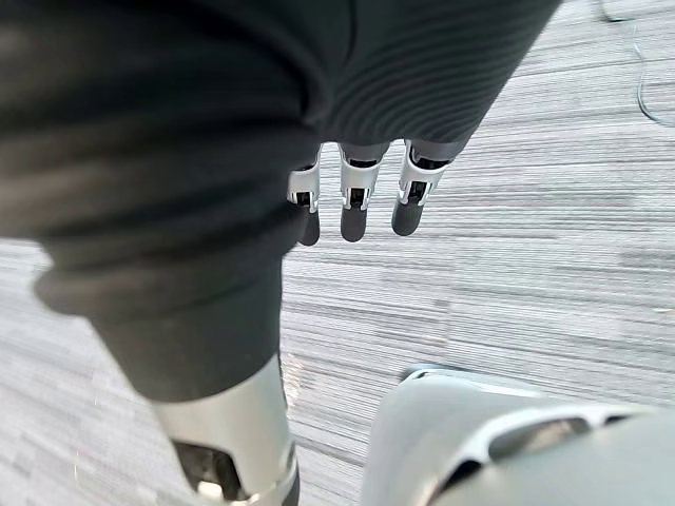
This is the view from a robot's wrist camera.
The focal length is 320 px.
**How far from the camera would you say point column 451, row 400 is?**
Maybe 10.7in.

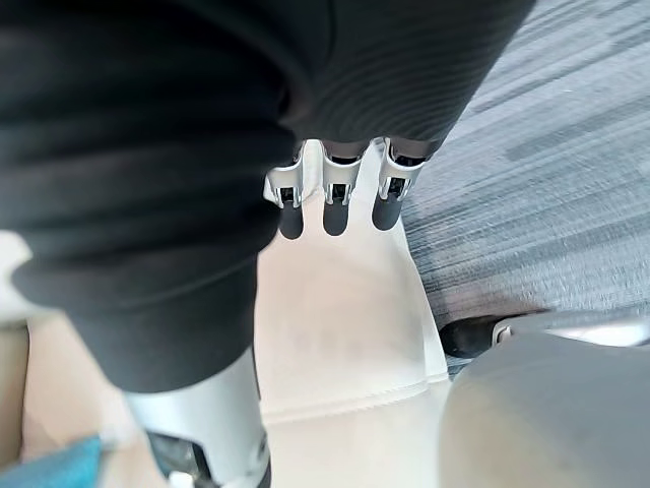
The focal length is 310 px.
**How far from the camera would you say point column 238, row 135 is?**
Maybe 2.0in.

